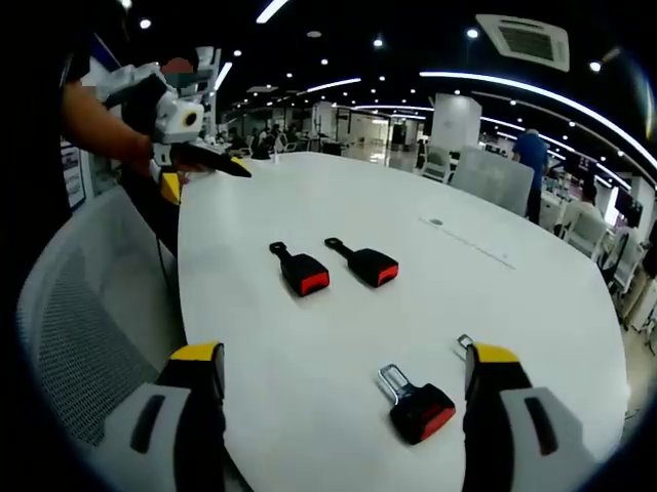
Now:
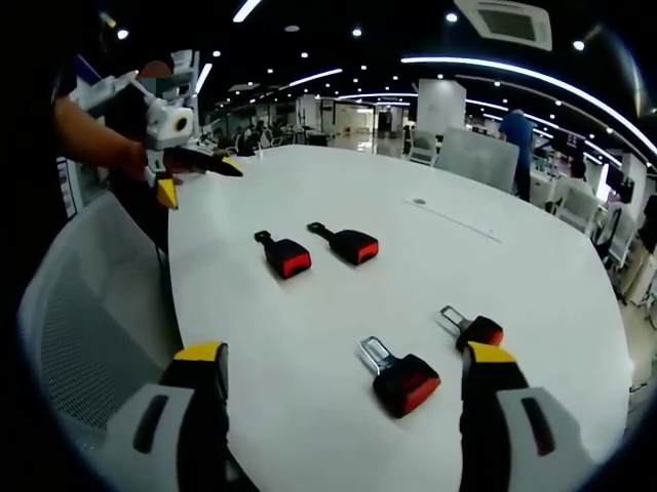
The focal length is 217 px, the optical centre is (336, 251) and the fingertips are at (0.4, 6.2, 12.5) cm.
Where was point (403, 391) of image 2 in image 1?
[419, 420]
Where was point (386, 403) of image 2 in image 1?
[402, 430]
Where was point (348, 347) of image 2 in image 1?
[366, 373]
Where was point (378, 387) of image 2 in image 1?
[395, 416]
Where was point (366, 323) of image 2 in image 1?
[384, 347]
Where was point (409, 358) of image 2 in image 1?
[427, 387]
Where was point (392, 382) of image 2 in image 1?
[409, 412]
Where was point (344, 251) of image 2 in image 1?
[363, 272]
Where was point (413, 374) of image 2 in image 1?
[430, 404]
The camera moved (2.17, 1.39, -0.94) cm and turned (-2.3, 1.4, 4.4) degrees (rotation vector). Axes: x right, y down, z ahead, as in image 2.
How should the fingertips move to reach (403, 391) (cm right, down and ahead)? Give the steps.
Same point in image 1: (419, 420)
Lens distortion: too large to triangulate
Depth by eye ≈ 14.0 cm
Right of the camera ≈ 5.3 cm
Down from the camera ≈ 11.2 cm
From the fingertips = (right, down, depth) - fingertips = (5.3, 11.2, 14.0) - (0.4, 6.2, 12.5) = (4.9, 5.0, 1.5) cm
Between the fingers? no
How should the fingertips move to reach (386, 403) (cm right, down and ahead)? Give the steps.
Same point in image 1: (402, 430)
Lens distortion: too large to triangulate
Depth by eye ≈ 15.2 cm
Right of the camera ≈ 4.4 cm
Down from the camera ≈ 13.3 cm
From the fingertips = (right, down, depth) - fingertips = (4.4, 13.3, 15.2) - (0.4, 6.2, 12.5) = (4.0, 7.1, 2.7) cm
Between the fingers? no
